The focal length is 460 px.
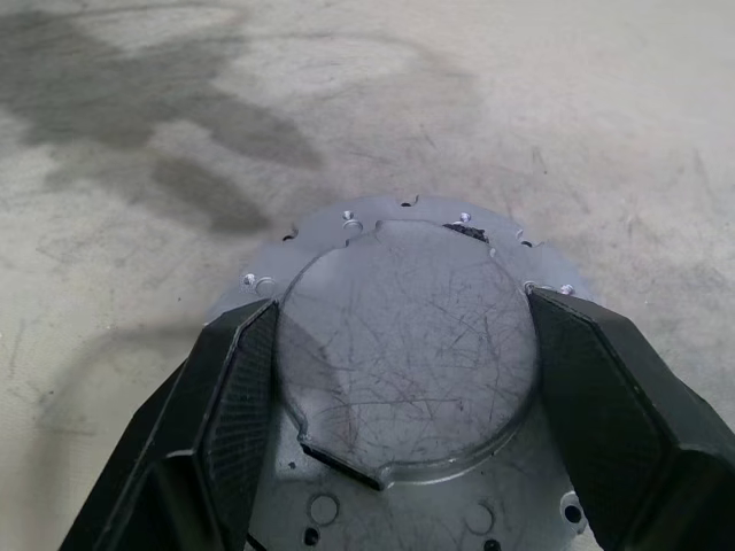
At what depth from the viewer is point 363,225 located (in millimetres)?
124

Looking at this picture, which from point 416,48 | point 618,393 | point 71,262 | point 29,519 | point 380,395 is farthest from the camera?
point 416,48

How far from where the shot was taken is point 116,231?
17.6cm

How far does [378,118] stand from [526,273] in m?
0.138

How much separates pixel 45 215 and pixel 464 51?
231 millimetres

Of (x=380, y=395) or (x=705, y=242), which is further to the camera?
(x=705, y=242)

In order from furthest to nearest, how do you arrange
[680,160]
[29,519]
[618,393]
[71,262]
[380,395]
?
[680,160] → [71,262] → [29,519] → [380,395] → [618,393]

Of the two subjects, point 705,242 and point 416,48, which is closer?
point 705,242

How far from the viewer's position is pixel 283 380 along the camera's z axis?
0.093 metres

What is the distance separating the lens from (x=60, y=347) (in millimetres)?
145

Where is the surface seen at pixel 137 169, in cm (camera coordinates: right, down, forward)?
(-9.8, -4.6, 19.7)

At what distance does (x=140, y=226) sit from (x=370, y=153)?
0.102 metres

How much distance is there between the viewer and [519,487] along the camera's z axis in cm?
8.4

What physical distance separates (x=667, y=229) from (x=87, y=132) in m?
0.260

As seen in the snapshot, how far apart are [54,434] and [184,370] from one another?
8.7cm

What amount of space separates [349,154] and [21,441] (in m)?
0.158

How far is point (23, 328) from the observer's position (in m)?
0.149

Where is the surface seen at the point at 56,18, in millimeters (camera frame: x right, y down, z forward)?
(-191, -161, 282)

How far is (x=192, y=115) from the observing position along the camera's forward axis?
8.74 inches

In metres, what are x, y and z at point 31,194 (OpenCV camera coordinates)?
(-0.138, -0.034, 0.188)

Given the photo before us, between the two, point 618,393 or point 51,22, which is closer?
point 618,393

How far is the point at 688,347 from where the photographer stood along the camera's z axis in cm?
14.9

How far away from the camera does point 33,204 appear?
18.4 centimetres
